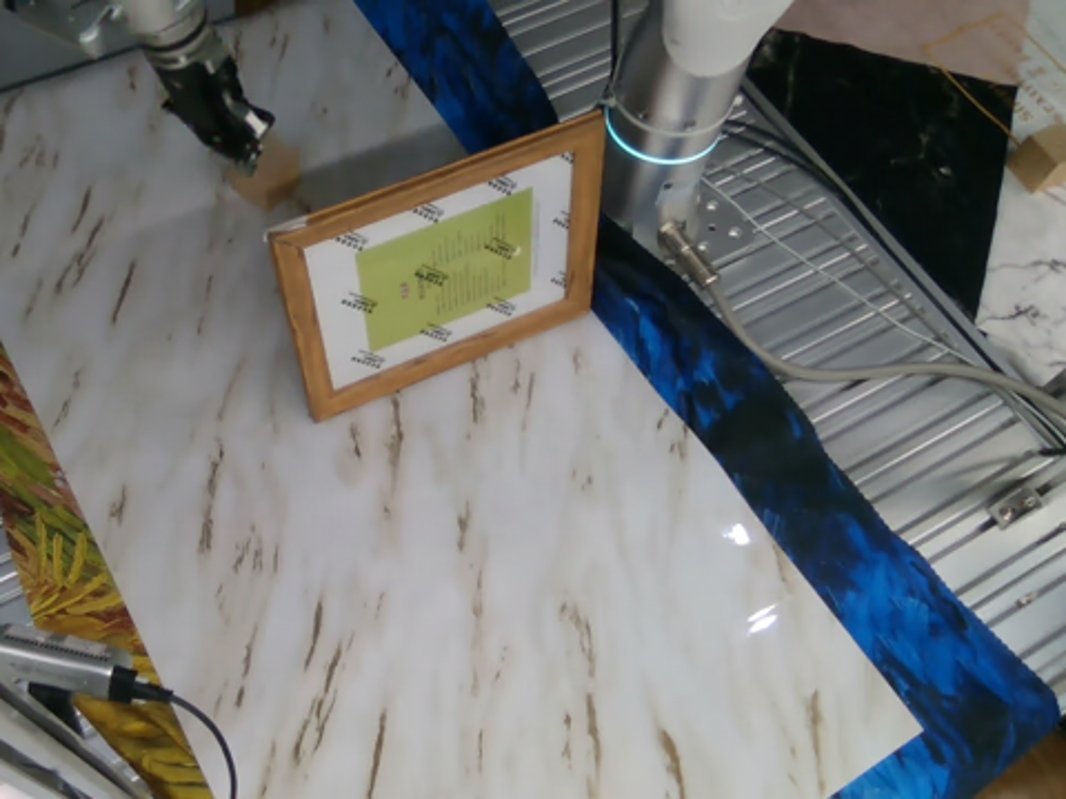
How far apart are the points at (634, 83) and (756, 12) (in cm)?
14.6
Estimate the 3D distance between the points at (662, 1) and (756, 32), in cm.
9.1
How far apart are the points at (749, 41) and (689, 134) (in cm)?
12.2
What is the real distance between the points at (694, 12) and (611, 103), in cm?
18.6
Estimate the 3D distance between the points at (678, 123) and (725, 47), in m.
0.101
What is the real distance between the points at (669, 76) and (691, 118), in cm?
6.0
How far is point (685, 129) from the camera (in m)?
1.032
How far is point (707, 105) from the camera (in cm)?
100.5
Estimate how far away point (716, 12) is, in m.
0.896
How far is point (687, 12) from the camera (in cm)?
89.8
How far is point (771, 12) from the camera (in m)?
0.902
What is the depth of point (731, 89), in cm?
100.4
